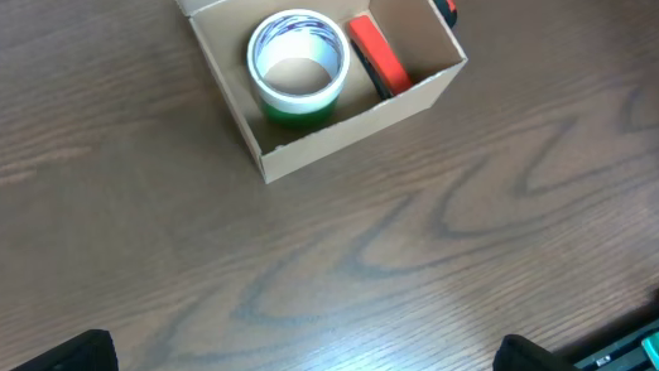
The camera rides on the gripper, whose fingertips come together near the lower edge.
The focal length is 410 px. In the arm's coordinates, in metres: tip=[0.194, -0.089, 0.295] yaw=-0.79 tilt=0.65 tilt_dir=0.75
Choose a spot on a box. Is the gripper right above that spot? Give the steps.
Box: at (225, 6)
Going straight down, the gripper lands at: (291, 305)
Offset right in the picture ≈ -0.061 m
Offset up in the picture ≈ 0.249 m
Picture right, in the arm's axes = (cos(yaw), sin(yaw)) = (cos(-0.79), sin(-0.79)) = (0.704, -0.710)
Picture up, in the arm's axes = (-sin(yaw), cos(yaw)) = (0.710, 0.704)
Move = offset right · picture right + offset up · picture up = -0.061 · (0.704, -0.710) + 0.249 · (0.710, 0.704) = (0.134, 0.219) m
Goal = tip + move = (0.194, -0.089) + (0.134, 0.219) = (0.328, 0.130) m
Distance to move = √(0.134² + 0.219²) = 0.257 m
Lined up (within 0.02 m)? 0.257 ≥ 0.02, so no
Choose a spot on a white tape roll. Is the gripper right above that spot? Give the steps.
White tape roll: at (297, 33)
Going straight down, the gripper lands at: (291, 305)
Offset right in the picture ≈ 0.000 m
Offset up in the picture ≈ 0.253 m
Picture right, in the arm's axes = (cos(yaw), sin(yaw)) = (cos(-0.79), sin(-0.79)) = (0.704, -0.710)
Picture up, in the arm's axes = (-sin(yaw), cos(yaw)) = (0.710, 0.704)
Move = offset right · picture right + offset up · picture up = 0.000 · (0.704, -0.710) + 0.253 · (0.710, 0.704) = (0.180, 0.178) m
Goal = tip + move = (0.194, -0.089) + (0.180, 0.178) = (0.374, 0.089) m
Distance to move = √(0.180² + 0.178²) = 0.253 m
Lined up (within 0.02 m)? 0.253 ≥ 0.02, so no
